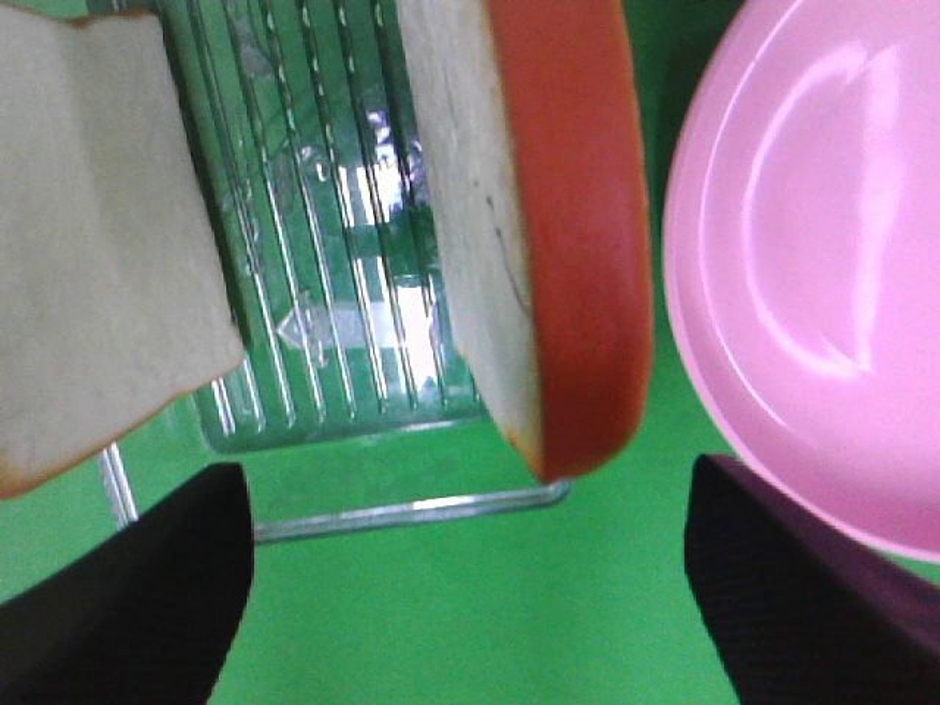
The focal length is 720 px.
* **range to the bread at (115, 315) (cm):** 18.3
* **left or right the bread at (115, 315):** left
